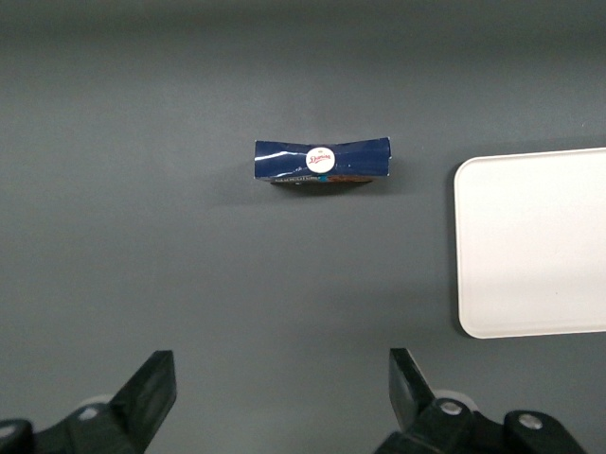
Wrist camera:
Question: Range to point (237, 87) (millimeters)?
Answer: 461 millimeters.

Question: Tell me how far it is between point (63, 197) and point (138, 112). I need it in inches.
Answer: 5.9 inches.

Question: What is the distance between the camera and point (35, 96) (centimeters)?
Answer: 46.2 centimeters.

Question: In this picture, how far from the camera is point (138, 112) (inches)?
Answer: 18.2 inches.

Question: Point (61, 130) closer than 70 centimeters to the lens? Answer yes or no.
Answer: Yes.

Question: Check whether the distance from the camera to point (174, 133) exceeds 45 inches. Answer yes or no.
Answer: No.

